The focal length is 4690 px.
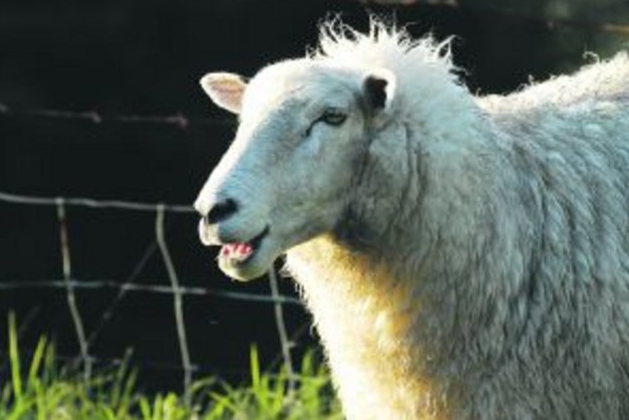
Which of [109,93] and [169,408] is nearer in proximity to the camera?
[169,408]

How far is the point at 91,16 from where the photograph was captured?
29171 millimetres

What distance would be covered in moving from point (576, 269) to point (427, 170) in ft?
2.01

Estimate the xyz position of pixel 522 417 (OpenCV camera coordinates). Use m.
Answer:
(0.52, 0.52, 11.64)

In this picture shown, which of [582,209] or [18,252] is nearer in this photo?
[582,209]

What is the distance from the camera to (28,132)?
28.2m

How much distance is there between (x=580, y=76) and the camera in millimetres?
13364

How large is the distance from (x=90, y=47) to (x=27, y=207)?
1.51 metres

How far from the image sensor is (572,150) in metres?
12.4

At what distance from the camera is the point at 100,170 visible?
93.5 feet

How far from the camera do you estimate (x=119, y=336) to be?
89.8ft

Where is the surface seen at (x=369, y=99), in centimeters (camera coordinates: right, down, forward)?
(13, -27, 1138)

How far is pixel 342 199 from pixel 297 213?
32 centimetres

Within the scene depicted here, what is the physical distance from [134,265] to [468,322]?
1608 centimetres

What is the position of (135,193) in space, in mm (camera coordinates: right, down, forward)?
(-1085, -99, 28439)

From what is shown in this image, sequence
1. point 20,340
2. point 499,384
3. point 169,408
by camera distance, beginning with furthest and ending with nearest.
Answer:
point 20,340, point 169,408, point 499,384

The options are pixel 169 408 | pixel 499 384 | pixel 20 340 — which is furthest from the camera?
pixel 20 340

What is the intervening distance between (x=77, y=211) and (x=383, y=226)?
16732mm

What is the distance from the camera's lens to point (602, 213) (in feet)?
39.9

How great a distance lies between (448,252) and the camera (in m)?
11.6

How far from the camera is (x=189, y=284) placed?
27.9 metres

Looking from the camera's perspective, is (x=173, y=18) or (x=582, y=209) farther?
(x=173, y=18)

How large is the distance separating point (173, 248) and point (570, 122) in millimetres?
15391
